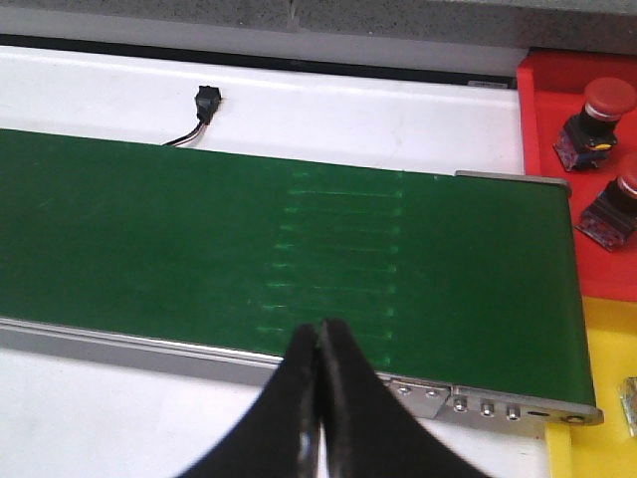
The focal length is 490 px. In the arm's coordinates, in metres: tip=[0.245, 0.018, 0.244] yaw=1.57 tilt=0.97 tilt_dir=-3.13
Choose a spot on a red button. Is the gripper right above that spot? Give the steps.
Red button: at (611, 97)
Spot straight below the gripper: (337, 476)
Offset right in the picture: about 0.214 m
Offset up in the picture: about 0.248 m
Picture right, in the arm's axes = (cos(yaw), sin(yaw)) = (cos(1.57), sin(1.57)) = (0.001, 1.000)
Picture up, in the arm's axes = (-sin(yaw), cos(yaw)) = (-1.000, 0.001)
Move = offset right * picture right + offset up * picture up = 0.214 * (0.001, 1.000) + 0.248 * (-1.000, 0.001) = (-0.248, 0.214) m
New position = tip + move = (0.245, 0.018) + (-0.248, 0.214) = (-0.003, 0.232) m
Length of the move = sqrt((-0.248)^2 + 0.214^2) = 0.328 m
Lined up (within 0.02 m)? 0.328 >= 0.02, so no
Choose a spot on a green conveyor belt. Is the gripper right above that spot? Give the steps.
Green conveyor belt: at (220, 249)
Spot straight below the gripper: (337, 476)
Offset right in the picture: about -0.071 m
Offset up in the picture: about 0.134 m
Picture right, in the arm's axes = (cos(yaw), sin(yaw)) = (cos(1.57), sin(1.57)) = (0.001, 1.000)
Picture up, in the arm's axes = (-sin(yaw), cos(yaw)) = (-1.000, 0.001)
Move = offset right * picture right + offset up * picture up = -0.071 * (0.001, 1.000) + 0.134 * (-1.000, 0.001) = (-0.134, -0.071) m
New position = tip + move = (0.245, 0.018) + (-0.134, -0.071) = (0.111, -0.053) m
Length of the move = sqrt((-0.134)^2 + (-0.071)^2) = 0.152 m
Lined up (within 0.02 m)? 0.152 >= 0.02, so no
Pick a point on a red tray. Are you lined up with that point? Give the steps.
Red tray: at (553, 79)
Spot straight below the gripper: (337, 476)
Offset right in the picture: about 0.216 m
Offset up in the picture: about 0.339 m
Picture right, in the arm's axes = (cos(yaw), sin(yaw)) = (cos(1.57), sin(1.57)) = (0.001, 1.000)
Picture up, in the arm's axes = (-sin(yaw), cos(yaw)) = (-1.000, 0.001)
Move = offset right * picture right + offset up * picture up = 0.216 * (0.001, 1.000) + 0.339 * (-1.000, 0.001) = (-0.339, 0.216) m
New position = tip + move = (0.245, 0.018) + (-0.339, 0.216) = (-0.094, 0.234) m
Length of the move = sqrt((-0.339)^2 + 0.216^2) = 0.402 m
Lined up (within 0.02 m)? 0.402 >= 0.02, so no
